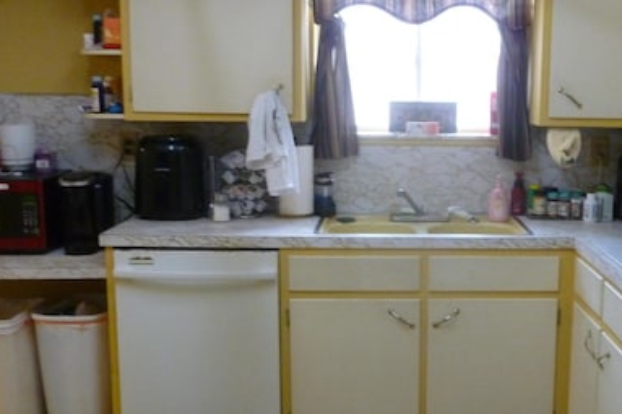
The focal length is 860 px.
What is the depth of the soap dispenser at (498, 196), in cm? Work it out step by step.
Edges: (498, 176), (498, 222)
Physical span ≈ 19.0 cm
Span in the image = 222 - 176 = 46 px
Depth = focal length × physical span / span in the image = 860 × 19.0 / 46 = 355.2 cm
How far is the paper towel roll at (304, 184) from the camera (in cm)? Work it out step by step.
Edges: (297, 145), (296, 217)
Physical span ≈ 29.0 cm
Span in the image = √((297 - 296)² + (217 - 145)²) = 72 px
Depth = focal length × physical span / span in the image = 860 × 29.0 / 72 = 346.4 cm
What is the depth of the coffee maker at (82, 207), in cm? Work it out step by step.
Edges: (86, 170), (86, 254)
Physical span ≈ 32.1 cm
Span in the image = 254 - 170 = 84 px
Depth = focal length × physical span / span in the image = 860 × 32.1 / 84 = 328.6 cm
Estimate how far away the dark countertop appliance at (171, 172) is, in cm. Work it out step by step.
Edges: (171, 134), (171, 221)
Physical span ≈ 33.6 cm
Span in the image = 221 - 134 = 87 px
Depth = focal length × physical span / span in the image = 860 × 33.6 / 87 = 332.1 cm
